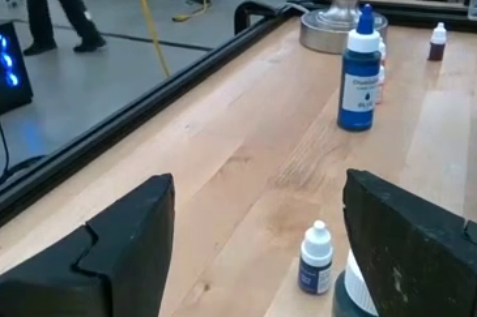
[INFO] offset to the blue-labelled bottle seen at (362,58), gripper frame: right by 0.120 m, down by 0.031 m, forward by 0.276 m
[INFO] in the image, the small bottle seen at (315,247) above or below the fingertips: below
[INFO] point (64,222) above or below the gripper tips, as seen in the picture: below
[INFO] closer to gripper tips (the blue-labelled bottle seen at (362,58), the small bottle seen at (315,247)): small bottle
